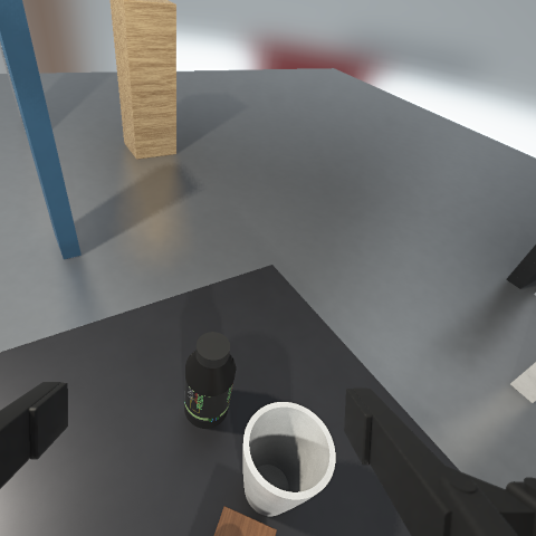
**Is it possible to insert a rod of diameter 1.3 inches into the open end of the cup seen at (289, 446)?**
yes

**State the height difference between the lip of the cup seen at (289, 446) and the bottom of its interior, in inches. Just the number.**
3.7

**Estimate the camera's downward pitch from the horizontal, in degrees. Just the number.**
41

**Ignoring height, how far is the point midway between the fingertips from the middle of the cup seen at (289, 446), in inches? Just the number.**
3.4

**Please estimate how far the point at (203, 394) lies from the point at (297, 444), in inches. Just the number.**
3.7

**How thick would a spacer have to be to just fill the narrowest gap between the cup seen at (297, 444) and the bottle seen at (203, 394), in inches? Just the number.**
1.6

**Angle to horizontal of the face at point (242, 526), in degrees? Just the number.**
0

